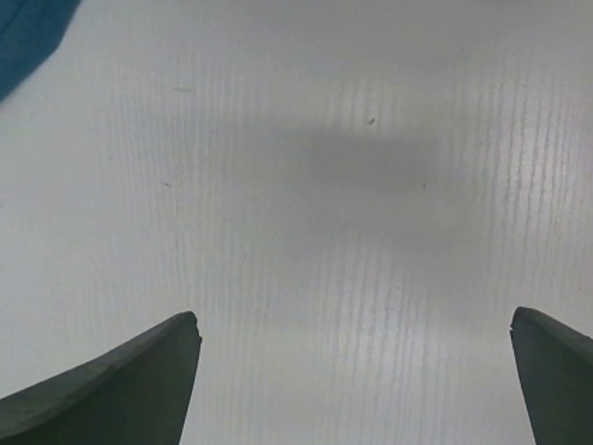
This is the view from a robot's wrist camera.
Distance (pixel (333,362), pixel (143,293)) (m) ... 0.099
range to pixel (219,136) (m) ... 0.256
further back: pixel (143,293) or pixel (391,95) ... pixel (143,293)
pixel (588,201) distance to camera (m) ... 0.225
